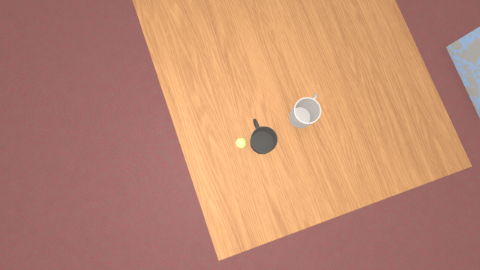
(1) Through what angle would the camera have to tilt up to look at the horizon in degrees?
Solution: 83°
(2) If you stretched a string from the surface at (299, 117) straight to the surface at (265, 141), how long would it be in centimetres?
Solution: 16.6 centimetres
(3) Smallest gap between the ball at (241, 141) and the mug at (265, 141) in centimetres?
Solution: 1.6 centimetres
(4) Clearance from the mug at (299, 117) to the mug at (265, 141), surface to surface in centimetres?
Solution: 8.7 centimetres
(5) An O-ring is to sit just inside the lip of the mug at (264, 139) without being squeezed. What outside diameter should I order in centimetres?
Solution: 9.2 centimetres
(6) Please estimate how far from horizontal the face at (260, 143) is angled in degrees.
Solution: 0°
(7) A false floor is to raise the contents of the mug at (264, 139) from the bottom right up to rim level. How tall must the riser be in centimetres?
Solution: 9.8 centimetres
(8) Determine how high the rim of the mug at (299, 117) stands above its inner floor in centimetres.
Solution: 12.3 centimetres
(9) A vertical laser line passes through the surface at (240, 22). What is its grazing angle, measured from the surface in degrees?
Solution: 90°
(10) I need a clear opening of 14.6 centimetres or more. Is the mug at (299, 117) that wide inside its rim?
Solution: no
